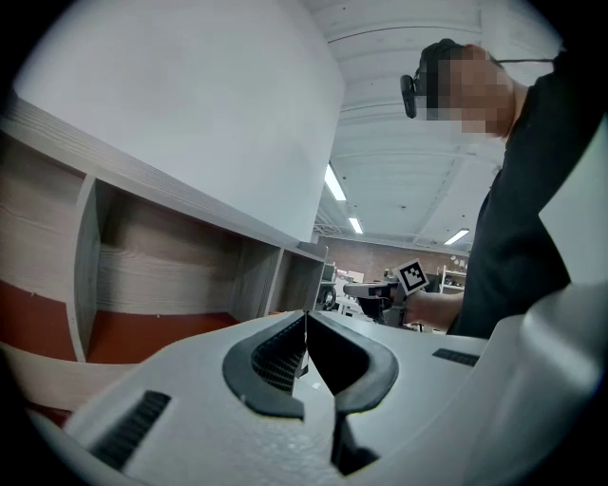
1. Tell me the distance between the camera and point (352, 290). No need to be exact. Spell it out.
Thirty-three centimetres
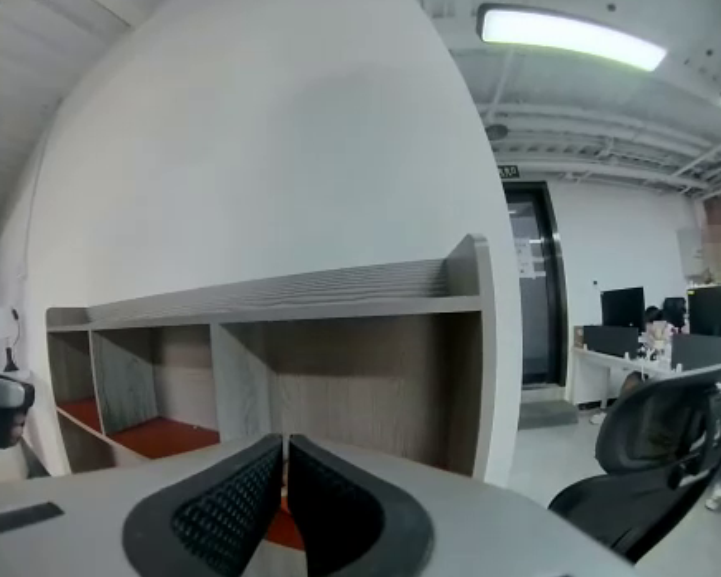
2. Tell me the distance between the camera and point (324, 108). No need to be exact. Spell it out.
Thirty-eight centimetres
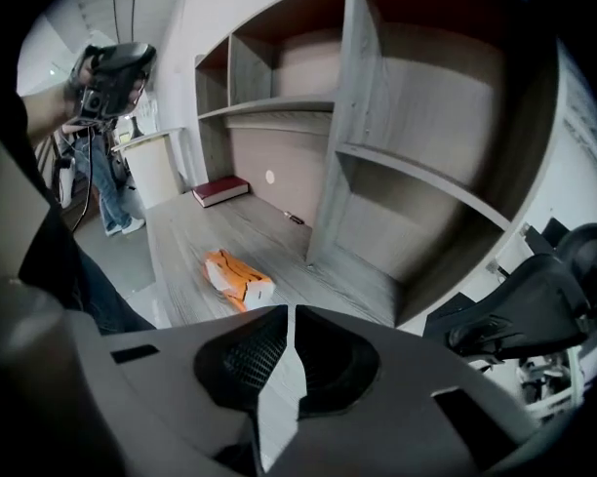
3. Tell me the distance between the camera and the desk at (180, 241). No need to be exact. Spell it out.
Thirty-eight centimetres
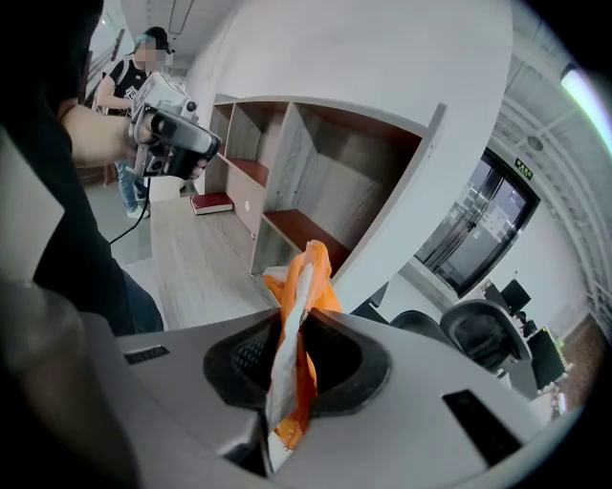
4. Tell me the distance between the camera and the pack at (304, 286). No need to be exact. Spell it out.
Ten centimetres
